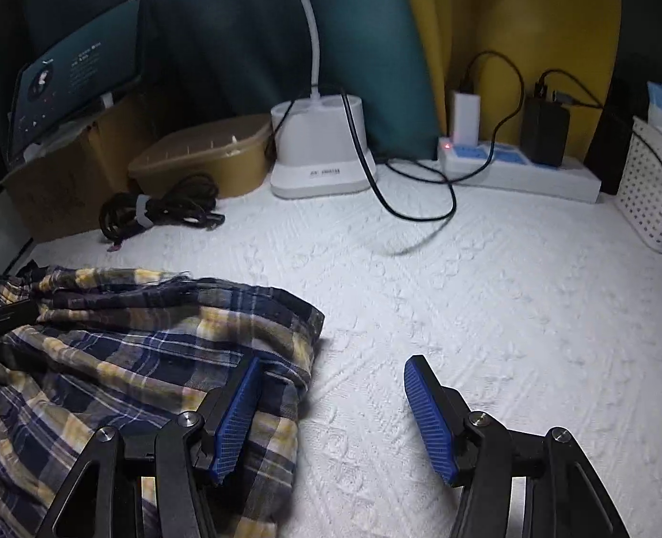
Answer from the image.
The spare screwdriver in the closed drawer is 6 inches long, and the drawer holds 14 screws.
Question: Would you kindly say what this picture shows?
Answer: A two-fingered gripper with blue pads reaches over a white textured surface beside a piece of plaid fabric.

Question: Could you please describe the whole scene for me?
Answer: A black gripper with blue ridged pads is open above a white textured cloth, with crumpled plaid fabric on the left. Behind it are a coiled black cable, a tan container, a white device base and a power strip with chargers plugged in. Teal and yellow fabric hangs in the background, and a dark screen is at the upper left.

Question: At what distance from the camera does the spot at 145,356 appear?
Answer: About 10.6 cm.

Question: What's the range from the camera to the point at 446,79?
Answer: About 24.2 cm.

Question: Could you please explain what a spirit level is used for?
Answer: A spirit level is used to check whether a surface is perfectly horizontal or vertical.

Question: At what distance from the camera does the point at 92,230 appear?
Answer: About 28.7 cm.

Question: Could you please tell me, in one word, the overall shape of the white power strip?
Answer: Rectangular

Question: Compute the norm of the vector from the spot at 145,356 to the point at 530,315.
Answer: About 20.3 cm.

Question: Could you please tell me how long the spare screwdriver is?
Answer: The spare screwdriver is 6 inches long.

